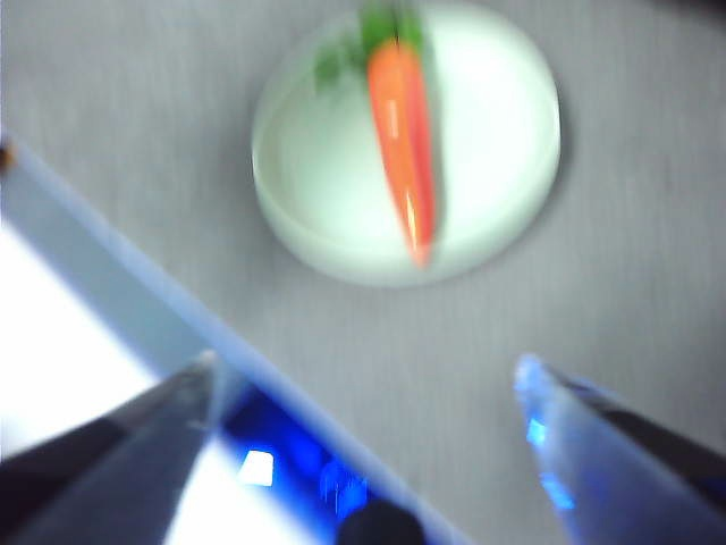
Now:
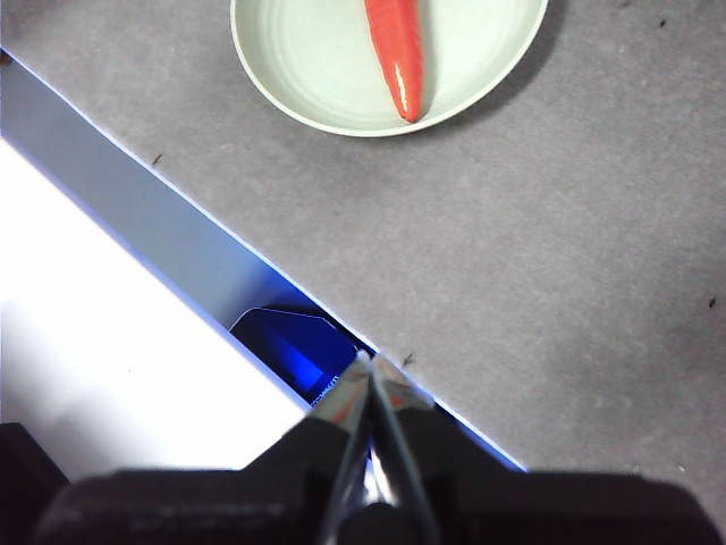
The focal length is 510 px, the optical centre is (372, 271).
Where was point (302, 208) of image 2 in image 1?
[310, 337]
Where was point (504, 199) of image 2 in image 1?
[515, 339]
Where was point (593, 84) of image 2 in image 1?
[602, 228]
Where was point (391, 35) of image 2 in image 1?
[404, 176]
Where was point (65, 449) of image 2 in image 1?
out of view
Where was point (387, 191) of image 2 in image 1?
[396, 324]
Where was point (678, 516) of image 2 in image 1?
on the gripper
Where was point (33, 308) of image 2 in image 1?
[31, 428]
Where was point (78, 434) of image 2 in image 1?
out of view
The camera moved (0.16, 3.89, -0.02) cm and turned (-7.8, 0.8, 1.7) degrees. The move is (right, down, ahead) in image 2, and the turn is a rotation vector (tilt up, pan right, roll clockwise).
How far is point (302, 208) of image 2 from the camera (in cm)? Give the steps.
Match in image 1: (310, 337)
Lens distortion: small
Corrected for the turn = (310, 337) rotated by (7.8, -0.8, -1.7) degrees = (304, 269)
Shift in y = 269 - 208 = 61 px
Pixels from centre = 269 - 271 = -2 px
Depth = (focal length * move down - pixels from centre * move ahead) / shift = (510 * 3.89 - (-2) * (-0.02)) / 61 = (1983.9 - 0.04) / 61 = 1983.86 / 61 = 32.5 cm
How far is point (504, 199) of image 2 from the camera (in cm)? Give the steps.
Match in image 1: (515, 339)
Lens distortion: small
Corrected for the turn = (515, 339) rotated by (7.8, -0.8, -1.7) degrees = (507, 265)
Shift in y = 265 - 199 = 66 px
Pixels from centre = 265 - 271 = -6 px
Depth = (focal length * move down - pixels from centre * move ahead) / shift = (510 * 3.89 - (-6) * (-0.02)) / 66 = (1983.9 - 0.12) / 66 = 1983.78 / 66 = 30.1 cm
